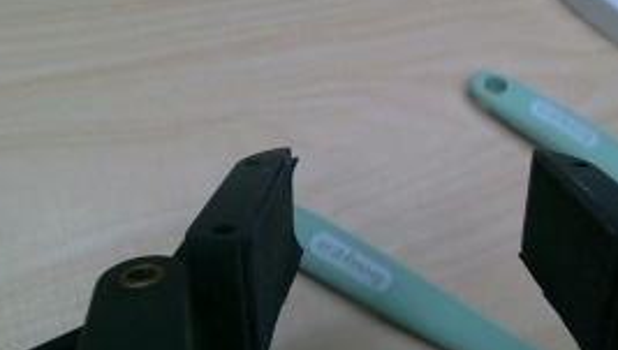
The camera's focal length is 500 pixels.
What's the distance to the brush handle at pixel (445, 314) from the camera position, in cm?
Around 12.8 cm
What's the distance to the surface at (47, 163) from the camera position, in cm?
Around 16.0 cm
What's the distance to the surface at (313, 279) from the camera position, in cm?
Around 14.0 cm
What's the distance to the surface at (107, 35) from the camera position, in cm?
Around 18.6 cm
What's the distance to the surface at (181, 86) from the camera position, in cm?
Around 17.4 cm
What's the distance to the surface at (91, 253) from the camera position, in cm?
Around 14.6 cm
